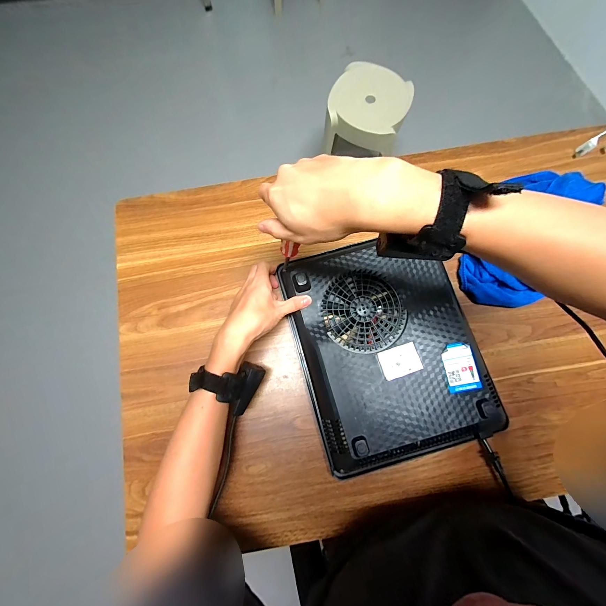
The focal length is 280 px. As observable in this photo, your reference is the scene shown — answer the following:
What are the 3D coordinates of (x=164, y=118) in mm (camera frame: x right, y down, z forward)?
(-1077, -1441, 2157)

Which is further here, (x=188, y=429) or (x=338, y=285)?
(x=338, y=285)

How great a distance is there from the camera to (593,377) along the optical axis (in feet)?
1.435

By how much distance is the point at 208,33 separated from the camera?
166.0 cm

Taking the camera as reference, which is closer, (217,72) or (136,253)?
(136,253)

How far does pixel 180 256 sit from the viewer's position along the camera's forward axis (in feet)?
1.593

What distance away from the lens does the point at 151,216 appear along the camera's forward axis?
0.504m

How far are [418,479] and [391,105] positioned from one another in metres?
1.029

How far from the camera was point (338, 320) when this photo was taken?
41.7 centimetres

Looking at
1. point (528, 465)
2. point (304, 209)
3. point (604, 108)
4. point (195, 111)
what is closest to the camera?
point (304, 209)

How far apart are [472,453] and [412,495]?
113 millimetres

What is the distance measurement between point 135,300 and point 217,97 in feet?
6.837

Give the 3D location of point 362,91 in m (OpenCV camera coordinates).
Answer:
(0.195, -0.691, 0.903)

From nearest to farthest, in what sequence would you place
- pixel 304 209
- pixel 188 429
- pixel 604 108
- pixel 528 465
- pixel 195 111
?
pixel 304 209
pixel 188 429
pixel 528 465
pixel 604 108
pixel 195 111

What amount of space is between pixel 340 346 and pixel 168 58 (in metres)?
2.450

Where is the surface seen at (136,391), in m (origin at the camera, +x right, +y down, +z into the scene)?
(-0.266, 0.142, 0.443)

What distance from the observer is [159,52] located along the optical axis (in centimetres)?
185.2

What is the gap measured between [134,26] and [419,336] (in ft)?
8.463

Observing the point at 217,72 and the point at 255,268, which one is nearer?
the point at 255,268

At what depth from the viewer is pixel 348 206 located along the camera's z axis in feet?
0.726

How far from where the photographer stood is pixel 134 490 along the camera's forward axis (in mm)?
417

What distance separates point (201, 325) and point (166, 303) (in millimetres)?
73

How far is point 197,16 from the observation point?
1.627 meters
